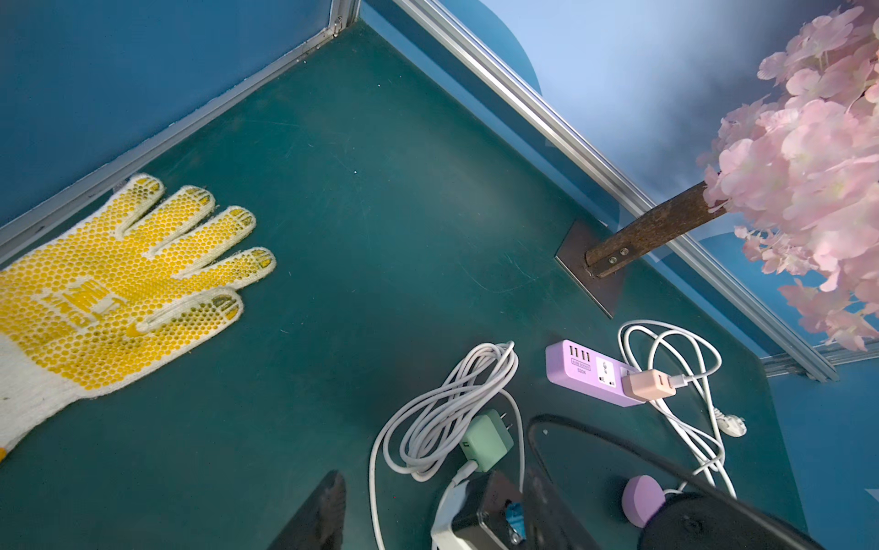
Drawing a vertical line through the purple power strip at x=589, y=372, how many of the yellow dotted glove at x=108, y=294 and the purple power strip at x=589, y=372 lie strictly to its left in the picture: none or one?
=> one
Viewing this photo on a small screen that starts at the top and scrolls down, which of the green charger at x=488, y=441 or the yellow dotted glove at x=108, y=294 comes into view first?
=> the yellow dotted glove
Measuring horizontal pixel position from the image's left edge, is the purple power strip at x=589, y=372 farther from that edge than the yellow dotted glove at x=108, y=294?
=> yes
